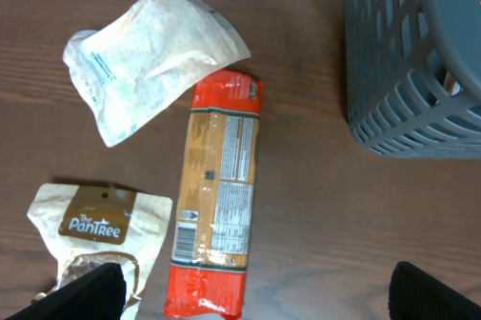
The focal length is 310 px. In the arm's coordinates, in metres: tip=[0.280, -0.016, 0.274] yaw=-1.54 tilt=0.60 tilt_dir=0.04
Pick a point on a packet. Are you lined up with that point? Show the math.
Packet: pixel (206, 284)
Going straight down, the gripper lands at: (247, 233)
Error right in the picture ≈ -0.045 m
Error up in the picture ≈ -0.056 m
Picture right, in the arm's axes = (cos(yaw), sin(yaw)) = (cos(-1.54), sin(-1.54)) = (0.031, -1.000)
Picture up, in the arm's axes = (-sin(yaw), cos(yaw)) = (1.000, 0.031)
Move = error right × picture right + error up × picture up = -0.045 × (0.031, -1.000) + (-0.056) × (1.000, 0.031) = (-0.057, 0.043) m
Target = tip + move = (0.280, -0.016) + (-0.057, 0.043) = (0.223, 0.027) m
Distance to move = √((-0.057)² + 0.043²) = 0.071 m
Lined up (within 0.02 m)? 0.071 ≥ 0.02, so no
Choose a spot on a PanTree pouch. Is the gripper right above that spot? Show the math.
PanTree pouch: pixel (100, 224)
Going straight down, the gripper lands at: (247, 233)
Error right in the picture ≈ -0.166 m
Error up in the picture ≈ 0.008 m
Picture right, in the arm's axes = (cos(yaw), sin(yaw)) = (cos(-1.54), sin(-1.54)) = (0.031, -1.000)
Picture up, in the arm's axes = (-sin(yaw), cos(yaw)) = (1.000, 0.031)
Move = error right × picture right + error up × picture up = -0.166 × (0.031, -1.000) + 0.008 × (1.000, 0.031) = (0.003, 0.166) m
Target = tip + move = (0.280, -0.016) + (0.003, 0.166) = (0.283, 0.150) m
Distance to move = √(0.003² + 0.166²) = 0.166 m
Lined up (within 0.02 m)? 0.166 ≥ 0.02, so no
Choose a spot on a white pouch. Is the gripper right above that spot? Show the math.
White pouch: pixel (136, 62)
Going straight down, the gripper lands at: (247, 233)
Error right in the picture ≈ -0.134 m
Error up in the picture ≈ 0.198 m
Picture right, in the arm's axes = (cos(yaw), sin(yaw)) = (cos(-1.54), sin(-1.54)) = (0.031, -1.000)
Picture up, in the arm's axes = (-sin(yaw), cos(yaw)) = (1.000, 0.031)
Move = error right × picture right + error up × picture up = -0.134 × (0.031, -1.000) + 0.198 × (1.000, 0.031) = (0.194, 0.140) m
Target = tip + move = (0.280, -0.016) + (0.194, 0.140) = (0.474, 0.124) m
Distance to move = √(0.194² + 0.140²) = 0.239 m
Lined up (within 0.02 m)? 0.239 ≥ 0.02, so no
